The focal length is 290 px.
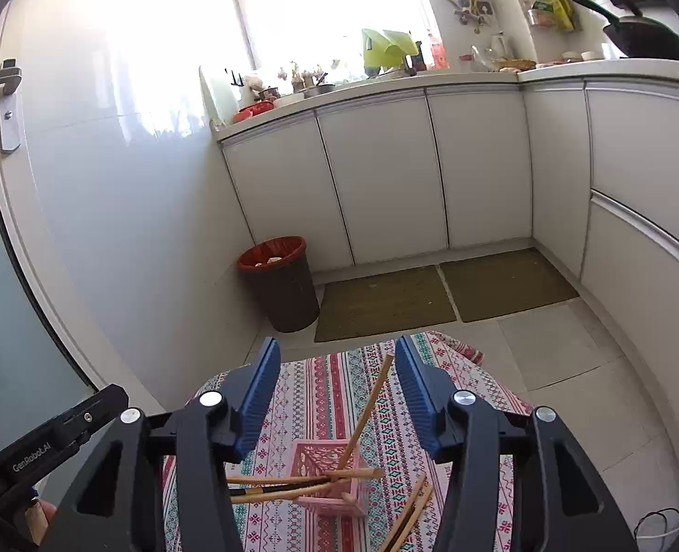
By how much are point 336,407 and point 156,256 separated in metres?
0.580

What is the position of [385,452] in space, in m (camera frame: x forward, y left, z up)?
(0.337, -0.063, -0.243)

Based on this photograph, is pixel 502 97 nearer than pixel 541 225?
Yes

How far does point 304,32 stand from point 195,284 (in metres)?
1.515

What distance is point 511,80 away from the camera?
28.48 inches

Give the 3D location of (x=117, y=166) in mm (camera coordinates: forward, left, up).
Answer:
(498, 538, 264)

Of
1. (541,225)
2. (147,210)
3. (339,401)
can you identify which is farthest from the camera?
(541,225)

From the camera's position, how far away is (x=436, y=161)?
947 millimetres

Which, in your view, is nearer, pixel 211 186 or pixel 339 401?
pixel 339 401

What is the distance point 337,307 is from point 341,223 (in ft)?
1.081

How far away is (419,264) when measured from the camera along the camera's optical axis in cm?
120.0

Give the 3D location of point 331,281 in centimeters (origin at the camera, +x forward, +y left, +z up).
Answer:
(127.5, 3.5, -2.6)

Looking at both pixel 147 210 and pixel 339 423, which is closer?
pixel 339 423

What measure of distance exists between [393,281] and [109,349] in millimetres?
1031

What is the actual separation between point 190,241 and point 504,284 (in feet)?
3.616

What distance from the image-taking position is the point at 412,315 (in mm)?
972

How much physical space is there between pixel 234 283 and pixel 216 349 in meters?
0.270

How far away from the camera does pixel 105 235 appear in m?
0.466

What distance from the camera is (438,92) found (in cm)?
81.4

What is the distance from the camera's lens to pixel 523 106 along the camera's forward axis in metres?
0.774

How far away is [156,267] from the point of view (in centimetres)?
62.6

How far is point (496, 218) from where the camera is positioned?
103.2 centimetres

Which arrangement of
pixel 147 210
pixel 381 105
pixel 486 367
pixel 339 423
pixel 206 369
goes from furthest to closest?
pixel 381 105
pixel 206 369
pixel 486 367
pixel 147 210
pixel 339 423
